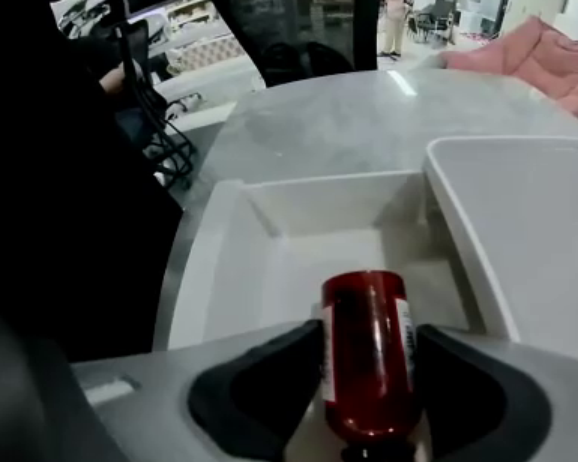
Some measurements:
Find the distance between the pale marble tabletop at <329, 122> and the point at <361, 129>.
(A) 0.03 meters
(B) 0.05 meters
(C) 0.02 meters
B
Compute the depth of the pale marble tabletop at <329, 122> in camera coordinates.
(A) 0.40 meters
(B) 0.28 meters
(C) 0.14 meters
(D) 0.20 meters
B
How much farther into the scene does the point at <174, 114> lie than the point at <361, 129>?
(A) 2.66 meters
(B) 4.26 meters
A
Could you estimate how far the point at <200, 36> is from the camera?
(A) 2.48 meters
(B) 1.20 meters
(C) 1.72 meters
A
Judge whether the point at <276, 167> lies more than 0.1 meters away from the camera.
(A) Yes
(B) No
A
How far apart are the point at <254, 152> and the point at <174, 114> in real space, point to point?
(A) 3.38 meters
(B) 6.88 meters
A
